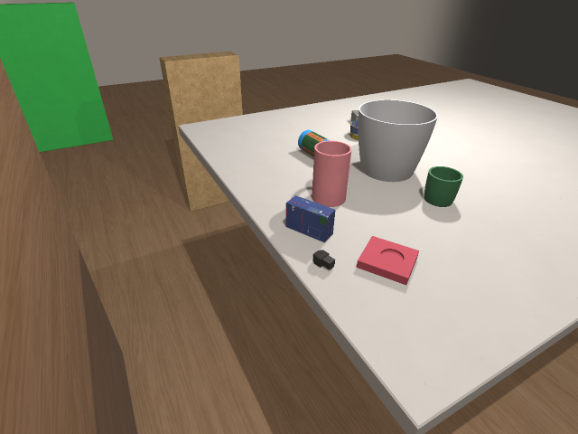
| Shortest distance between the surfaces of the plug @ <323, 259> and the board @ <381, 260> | 0.032m |
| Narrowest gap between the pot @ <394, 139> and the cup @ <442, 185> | 0.045m |
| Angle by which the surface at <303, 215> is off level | 90° |
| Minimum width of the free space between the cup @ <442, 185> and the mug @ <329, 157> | 0.148m |
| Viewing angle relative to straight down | 55° |
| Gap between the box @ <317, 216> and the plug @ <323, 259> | 0.037m |
